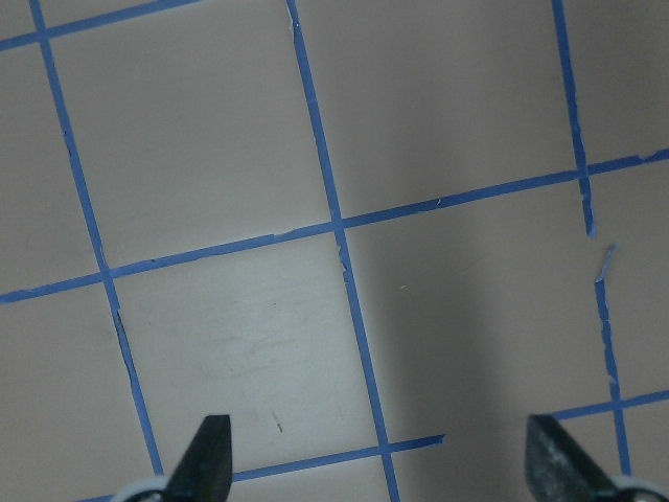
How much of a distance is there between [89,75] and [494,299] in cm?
45.7

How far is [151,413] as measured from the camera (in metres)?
0.512

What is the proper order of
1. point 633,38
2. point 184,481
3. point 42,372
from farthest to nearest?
point 42,372
point 633,38
point 184,481

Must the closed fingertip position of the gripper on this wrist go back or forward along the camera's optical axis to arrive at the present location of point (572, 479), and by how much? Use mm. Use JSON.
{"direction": "back", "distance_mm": 45}

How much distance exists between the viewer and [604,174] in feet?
1.534

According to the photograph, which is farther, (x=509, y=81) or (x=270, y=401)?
(x=270, y=401)

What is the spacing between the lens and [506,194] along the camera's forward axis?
18.61 inches

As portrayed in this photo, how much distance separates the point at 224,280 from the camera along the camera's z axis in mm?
492

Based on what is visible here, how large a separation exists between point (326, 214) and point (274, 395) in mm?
197

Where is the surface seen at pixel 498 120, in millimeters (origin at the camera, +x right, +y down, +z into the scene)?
(153, -124, 465)

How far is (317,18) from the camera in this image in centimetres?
45.9

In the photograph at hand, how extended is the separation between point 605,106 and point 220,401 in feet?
1.586

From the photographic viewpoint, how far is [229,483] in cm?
14.4

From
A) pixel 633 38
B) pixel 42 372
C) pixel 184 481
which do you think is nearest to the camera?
pixel 184 481

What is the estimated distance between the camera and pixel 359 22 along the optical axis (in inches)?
18.03

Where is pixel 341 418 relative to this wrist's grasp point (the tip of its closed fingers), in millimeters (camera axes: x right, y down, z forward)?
(-9, 118, 346)

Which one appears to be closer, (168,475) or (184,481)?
(184,481)

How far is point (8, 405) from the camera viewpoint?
515 mm

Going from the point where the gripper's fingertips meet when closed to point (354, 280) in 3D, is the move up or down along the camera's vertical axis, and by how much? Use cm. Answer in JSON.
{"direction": "up", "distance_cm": 2.8}

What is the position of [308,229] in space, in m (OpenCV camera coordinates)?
(-0.030, -0.021, 0.483)

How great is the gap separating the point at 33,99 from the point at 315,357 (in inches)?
14.95

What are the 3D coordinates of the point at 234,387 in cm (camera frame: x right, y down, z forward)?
(-10.9, 14.4, 50.6)

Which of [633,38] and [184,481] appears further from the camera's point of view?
[633,38]

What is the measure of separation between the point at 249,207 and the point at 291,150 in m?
0.070

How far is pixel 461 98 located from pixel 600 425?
361 mm

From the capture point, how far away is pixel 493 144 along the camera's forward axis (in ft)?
1.534

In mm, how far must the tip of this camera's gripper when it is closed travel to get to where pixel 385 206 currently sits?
335
